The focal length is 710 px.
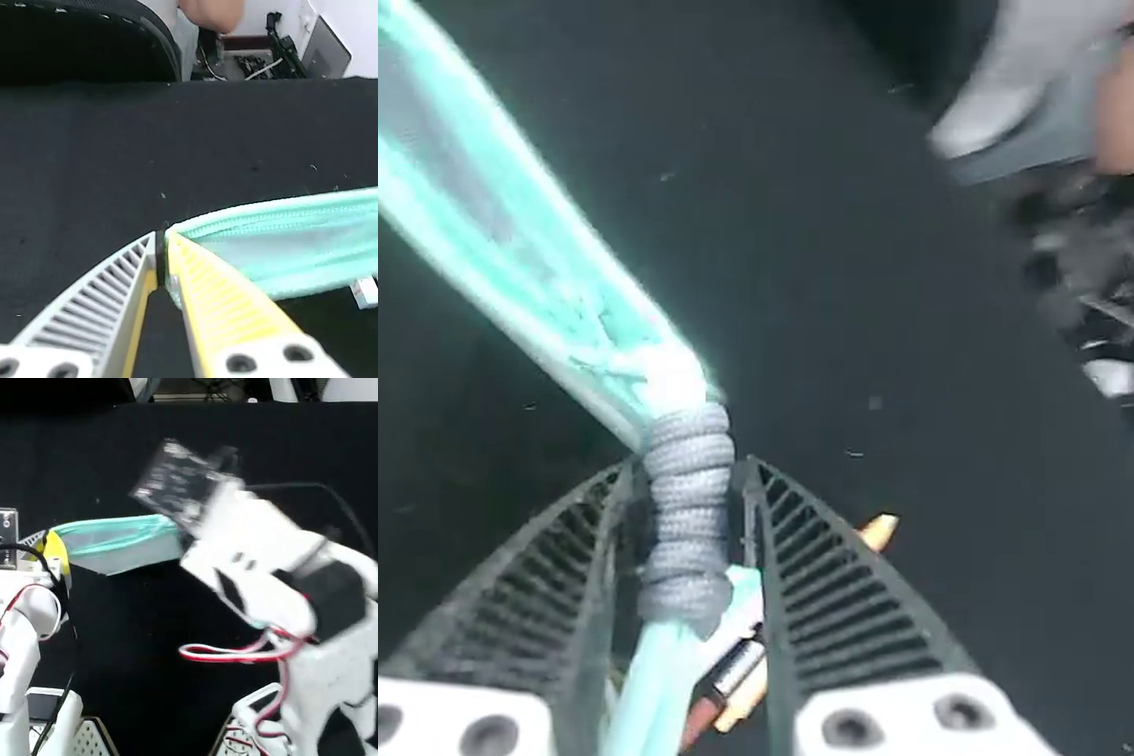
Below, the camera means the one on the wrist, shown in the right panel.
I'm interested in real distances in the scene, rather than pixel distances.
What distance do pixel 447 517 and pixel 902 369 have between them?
272 mm

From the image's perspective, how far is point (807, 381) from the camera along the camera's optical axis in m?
0.419

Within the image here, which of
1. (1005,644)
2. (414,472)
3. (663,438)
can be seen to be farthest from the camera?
(1005,644)

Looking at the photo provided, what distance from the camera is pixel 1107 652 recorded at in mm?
462

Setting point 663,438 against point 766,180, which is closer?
point 663,438

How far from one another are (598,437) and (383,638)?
0.125m

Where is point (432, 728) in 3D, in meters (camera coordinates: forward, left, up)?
(0.069, 0.031, -0.034)

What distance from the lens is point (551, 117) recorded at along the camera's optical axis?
39.2 cm

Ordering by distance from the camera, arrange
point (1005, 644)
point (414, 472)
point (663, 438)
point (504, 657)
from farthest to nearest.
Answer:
point (1005, 644) > point (414, 472) > point (663, 438) > point (504, 657)

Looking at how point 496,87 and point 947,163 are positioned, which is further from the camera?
point 947,163

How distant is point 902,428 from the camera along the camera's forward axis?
1.439ft

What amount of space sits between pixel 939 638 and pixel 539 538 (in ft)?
0.177

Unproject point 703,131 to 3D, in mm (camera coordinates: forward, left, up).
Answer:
(432, 32, 150)

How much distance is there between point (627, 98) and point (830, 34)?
0.172 metres

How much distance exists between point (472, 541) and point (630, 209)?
19.4cm

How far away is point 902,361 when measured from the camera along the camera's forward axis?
0.451 metres

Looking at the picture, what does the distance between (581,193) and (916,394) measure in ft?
0.764

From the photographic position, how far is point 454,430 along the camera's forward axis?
329 millimetres

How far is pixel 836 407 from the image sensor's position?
0.423 meters

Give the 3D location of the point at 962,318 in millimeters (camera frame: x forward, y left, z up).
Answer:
(481, -138, 39)

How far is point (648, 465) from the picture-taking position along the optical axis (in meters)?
0.124

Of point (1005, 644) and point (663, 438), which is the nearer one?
point (663, 438)

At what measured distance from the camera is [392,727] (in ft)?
0.232
